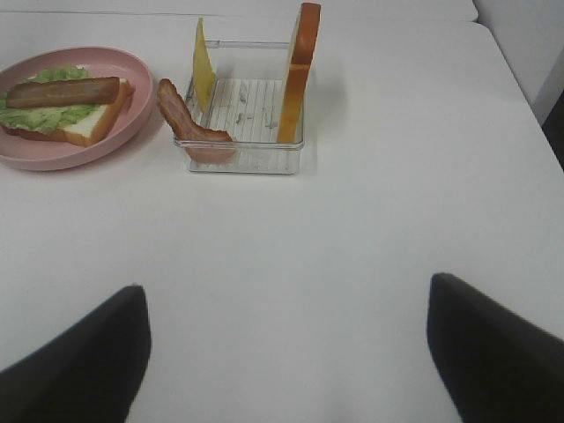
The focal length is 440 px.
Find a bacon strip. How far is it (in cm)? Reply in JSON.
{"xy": [91, 90], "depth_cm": 52.0}
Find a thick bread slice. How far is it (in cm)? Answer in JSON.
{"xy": [91, 129], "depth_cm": 48.8}
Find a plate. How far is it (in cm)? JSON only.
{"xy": [20, 153], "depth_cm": 48.9}
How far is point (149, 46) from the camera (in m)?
0.636
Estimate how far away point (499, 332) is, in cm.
8.7
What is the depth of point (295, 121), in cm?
46.7
